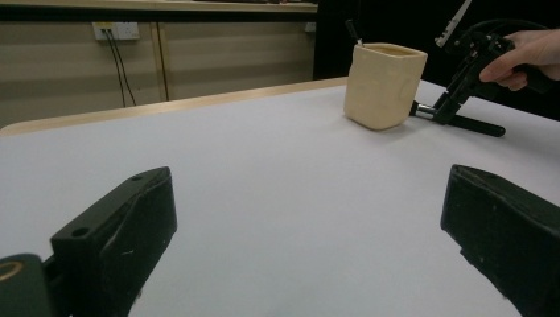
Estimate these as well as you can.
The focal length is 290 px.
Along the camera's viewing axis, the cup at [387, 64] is 14.5 inches out.
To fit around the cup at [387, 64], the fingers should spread 3.9 inches.
